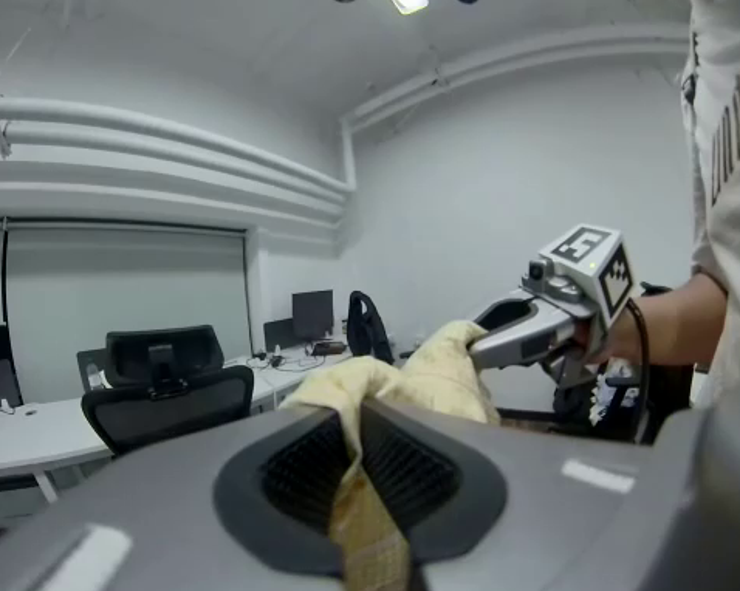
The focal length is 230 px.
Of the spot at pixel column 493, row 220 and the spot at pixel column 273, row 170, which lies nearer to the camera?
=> The spot at pixel column 273, row 170
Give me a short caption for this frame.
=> A wrist-camera view of an office where two grippers hold a pale yellow cloth.
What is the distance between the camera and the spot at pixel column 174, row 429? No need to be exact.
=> 0.5 meters
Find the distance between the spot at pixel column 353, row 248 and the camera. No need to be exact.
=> 2.4 meters
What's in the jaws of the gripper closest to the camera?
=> It's holding part of a pale yellow cloth.
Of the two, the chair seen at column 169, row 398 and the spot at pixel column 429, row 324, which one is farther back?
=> The spot at pixel column 429, row 324
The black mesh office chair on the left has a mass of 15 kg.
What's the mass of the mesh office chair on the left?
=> Its mass is 15 kg.
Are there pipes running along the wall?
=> Yes, white ones.
